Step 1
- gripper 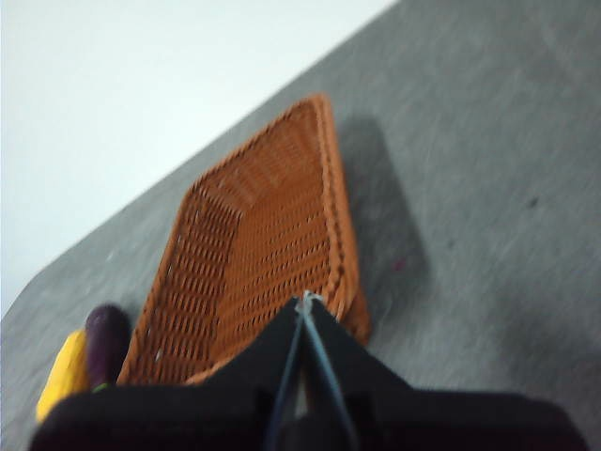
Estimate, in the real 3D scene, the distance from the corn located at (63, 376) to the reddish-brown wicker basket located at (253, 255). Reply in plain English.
Roughly 0.241 meters in a straight line.
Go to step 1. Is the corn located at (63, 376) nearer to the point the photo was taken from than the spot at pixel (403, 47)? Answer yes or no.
Yes
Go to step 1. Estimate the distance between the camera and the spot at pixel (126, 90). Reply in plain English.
It's roughly 0.718 meters from the lens.
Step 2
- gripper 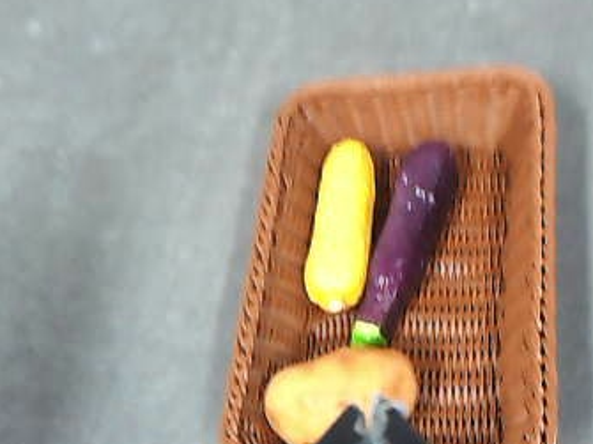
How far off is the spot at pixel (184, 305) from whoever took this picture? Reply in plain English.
The depth is 0.589 meters.
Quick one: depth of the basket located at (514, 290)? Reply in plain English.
Roughly 0.492 meters from the viewpoint.
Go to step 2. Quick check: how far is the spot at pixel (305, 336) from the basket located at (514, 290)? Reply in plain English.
Approximately 0.142 meters.
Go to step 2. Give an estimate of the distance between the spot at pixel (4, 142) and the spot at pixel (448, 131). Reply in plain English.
About 0.388 meters apart.
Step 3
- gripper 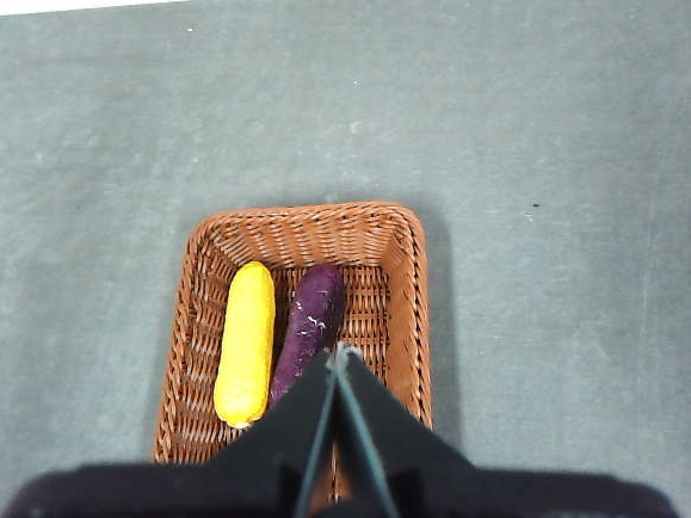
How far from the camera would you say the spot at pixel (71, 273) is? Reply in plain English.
The camera is 0.512 meters from the spot at pixel (71, 273).
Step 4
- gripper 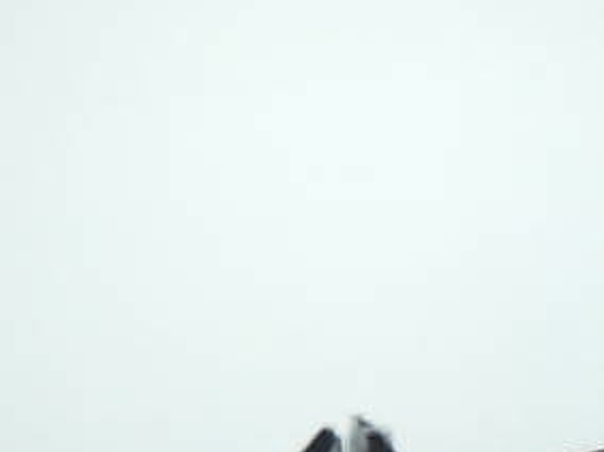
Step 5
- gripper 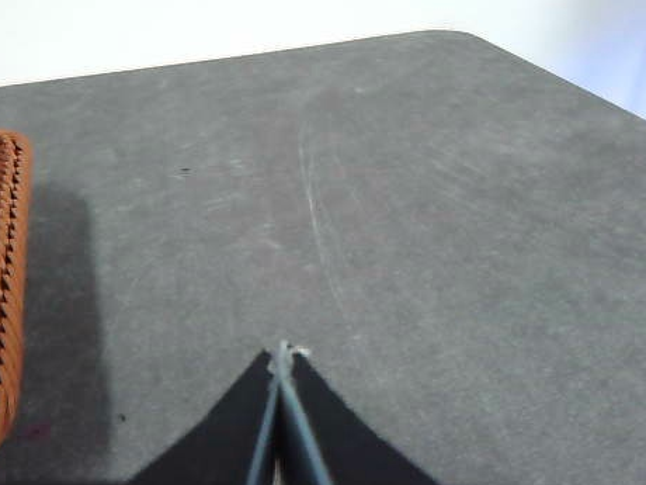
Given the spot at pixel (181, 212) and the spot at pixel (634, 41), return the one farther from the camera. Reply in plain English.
Looks like the spot at pixel (634, 41).
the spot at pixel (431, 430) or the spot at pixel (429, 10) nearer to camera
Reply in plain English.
Closer: the spot at pixel (431, 430)
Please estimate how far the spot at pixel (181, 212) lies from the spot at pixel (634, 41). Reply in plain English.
0.728 meters or so.
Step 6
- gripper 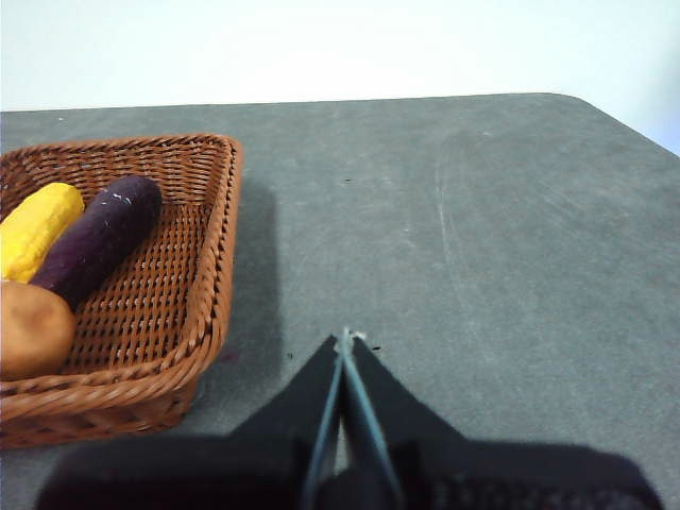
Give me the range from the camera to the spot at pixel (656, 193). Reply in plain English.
Roughly 0.455 meters.
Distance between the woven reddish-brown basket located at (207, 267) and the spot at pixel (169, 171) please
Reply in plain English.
My estimate is 0.189 meters.
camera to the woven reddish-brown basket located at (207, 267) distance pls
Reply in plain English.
I'd estimate 0.258 meters.
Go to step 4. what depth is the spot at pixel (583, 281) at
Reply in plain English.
The depth is 0.783 meters.
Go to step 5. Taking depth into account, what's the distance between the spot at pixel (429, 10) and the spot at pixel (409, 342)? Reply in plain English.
About 0.550 meters apart.
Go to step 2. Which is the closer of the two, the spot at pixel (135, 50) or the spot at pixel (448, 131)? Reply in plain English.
Pretty sure it's the spot at pixel (448, 131).
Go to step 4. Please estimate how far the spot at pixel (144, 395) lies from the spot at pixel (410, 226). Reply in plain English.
Best guess: 0.248 meters.
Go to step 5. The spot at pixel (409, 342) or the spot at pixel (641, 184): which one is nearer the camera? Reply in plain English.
I'd say the spot at pixel (409, 342).
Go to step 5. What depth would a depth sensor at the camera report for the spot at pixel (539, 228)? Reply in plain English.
Its depth is about 0.401 meters.
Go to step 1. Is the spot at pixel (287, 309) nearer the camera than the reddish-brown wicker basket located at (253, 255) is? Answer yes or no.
Yes
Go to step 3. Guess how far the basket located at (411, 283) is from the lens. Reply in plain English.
Roughly 0.402 meters.
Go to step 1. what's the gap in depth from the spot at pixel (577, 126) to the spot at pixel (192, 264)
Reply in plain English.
I'd say 0.118 meters.
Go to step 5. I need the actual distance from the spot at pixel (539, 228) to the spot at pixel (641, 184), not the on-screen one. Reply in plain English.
Best guess: 0.096 meters.
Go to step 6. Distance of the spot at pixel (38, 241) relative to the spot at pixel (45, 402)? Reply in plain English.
Estimated: 0.165 meters.
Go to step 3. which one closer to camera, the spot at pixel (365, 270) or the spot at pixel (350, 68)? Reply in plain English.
It looks like the spot at pixel (365, 270) is nearer.
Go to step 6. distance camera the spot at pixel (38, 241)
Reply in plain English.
It's about 0.307 meters away.
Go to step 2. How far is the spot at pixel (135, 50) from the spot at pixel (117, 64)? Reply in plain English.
Somewhere around 0.020 meters.
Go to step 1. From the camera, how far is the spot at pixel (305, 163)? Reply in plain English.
I'd say 0.433 meters.
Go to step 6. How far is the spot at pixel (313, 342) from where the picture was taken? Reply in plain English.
It's 0.298 meters away.
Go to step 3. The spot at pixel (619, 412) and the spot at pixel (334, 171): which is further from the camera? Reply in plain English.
The spot at pixel (334, 171), by depth.
